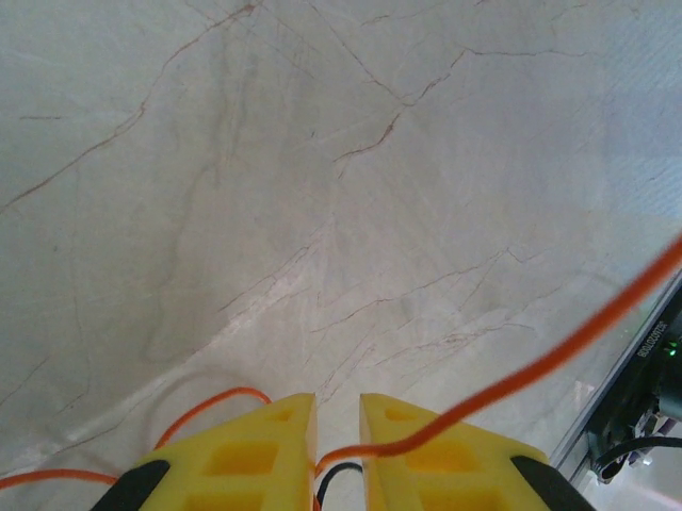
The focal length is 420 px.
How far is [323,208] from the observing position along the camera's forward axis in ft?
0.404

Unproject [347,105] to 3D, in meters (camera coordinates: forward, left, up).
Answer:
(0.121, -0.004, 0.044)

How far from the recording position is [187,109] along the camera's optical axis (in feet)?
0.313

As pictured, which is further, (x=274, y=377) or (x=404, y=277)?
(x=404, y=277)

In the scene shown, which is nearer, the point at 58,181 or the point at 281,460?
the point at 281,460

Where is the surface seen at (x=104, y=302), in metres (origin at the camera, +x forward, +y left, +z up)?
(0.093, 0.051, -0.010)

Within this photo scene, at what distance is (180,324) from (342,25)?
0.091 meters

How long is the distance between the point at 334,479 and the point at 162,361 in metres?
0.082

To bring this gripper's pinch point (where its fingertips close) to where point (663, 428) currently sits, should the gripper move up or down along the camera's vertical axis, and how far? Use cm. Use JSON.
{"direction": "down", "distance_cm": 10.6}

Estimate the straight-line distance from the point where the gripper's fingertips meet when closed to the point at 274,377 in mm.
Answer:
37

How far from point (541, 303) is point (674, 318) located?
0.718 ft

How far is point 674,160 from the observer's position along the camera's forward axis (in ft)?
0.965

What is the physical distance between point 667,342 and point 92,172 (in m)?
0.414

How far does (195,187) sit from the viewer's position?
100 mm

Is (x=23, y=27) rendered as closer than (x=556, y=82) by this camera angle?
Yes

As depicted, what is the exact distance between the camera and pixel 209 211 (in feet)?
0.338

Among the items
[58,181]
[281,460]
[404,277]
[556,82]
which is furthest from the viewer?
[556,82]

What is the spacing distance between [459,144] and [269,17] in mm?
83

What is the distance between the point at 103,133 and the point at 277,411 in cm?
6.7

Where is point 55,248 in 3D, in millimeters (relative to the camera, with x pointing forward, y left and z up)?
(86, 58, 2)

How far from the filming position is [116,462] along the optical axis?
10.1 centimetres

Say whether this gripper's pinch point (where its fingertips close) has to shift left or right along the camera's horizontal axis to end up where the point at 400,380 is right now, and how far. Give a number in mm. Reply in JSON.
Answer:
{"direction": "right", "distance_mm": 24}

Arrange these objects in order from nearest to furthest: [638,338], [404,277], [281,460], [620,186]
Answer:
[281,460] < [404,277] < [620,186] < [638,338]

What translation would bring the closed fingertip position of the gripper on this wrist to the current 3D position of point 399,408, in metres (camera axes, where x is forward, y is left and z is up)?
(-0.012, -0.012, 0.006)

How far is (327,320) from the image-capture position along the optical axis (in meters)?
0.133

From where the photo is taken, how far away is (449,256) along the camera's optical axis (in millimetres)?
163

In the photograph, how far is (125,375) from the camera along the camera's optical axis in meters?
0.099
